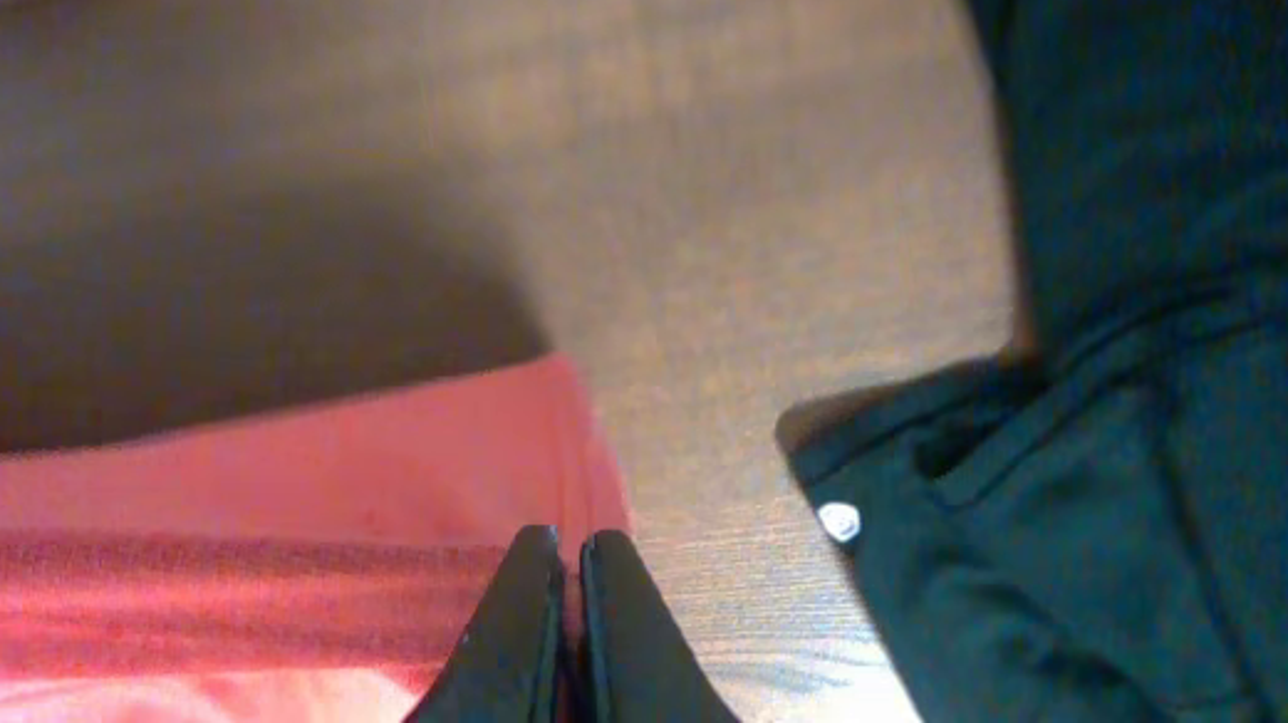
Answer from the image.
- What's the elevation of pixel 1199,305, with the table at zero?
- 2.2 cm
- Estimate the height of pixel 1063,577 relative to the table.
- 1.5 cm
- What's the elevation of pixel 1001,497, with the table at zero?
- 1.9 cm
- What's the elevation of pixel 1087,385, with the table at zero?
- 2.2 cm
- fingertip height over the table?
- 28.3 cm
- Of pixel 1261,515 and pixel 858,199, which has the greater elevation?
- Pixel 1261,515
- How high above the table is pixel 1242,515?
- 2.7 cm
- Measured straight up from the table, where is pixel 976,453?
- 1.9 cm
